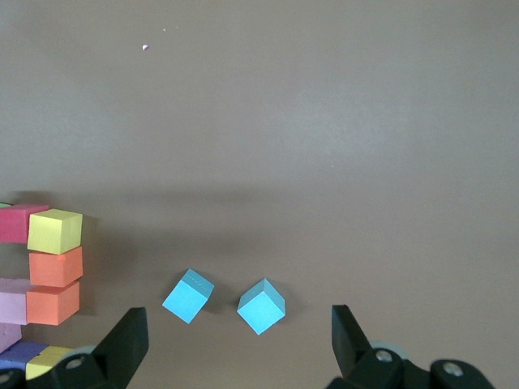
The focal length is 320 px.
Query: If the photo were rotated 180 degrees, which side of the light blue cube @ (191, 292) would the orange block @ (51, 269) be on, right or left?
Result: right
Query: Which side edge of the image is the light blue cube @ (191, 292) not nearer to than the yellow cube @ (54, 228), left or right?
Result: left
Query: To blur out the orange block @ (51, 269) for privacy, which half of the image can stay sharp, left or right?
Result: right
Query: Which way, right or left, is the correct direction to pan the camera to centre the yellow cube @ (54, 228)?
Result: left
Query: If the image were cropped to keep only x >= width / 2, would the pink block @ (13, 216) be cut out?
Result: yes
